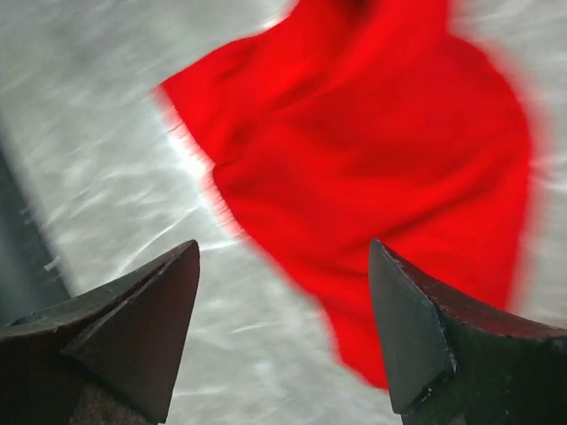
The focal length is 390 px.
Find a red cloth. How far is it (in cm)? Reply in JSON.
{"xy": [406, 151], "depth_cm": 30.5}
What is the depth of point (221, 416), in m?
0.333
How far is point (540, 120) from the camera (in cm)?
31.2
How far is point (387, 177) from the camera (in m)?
0.306
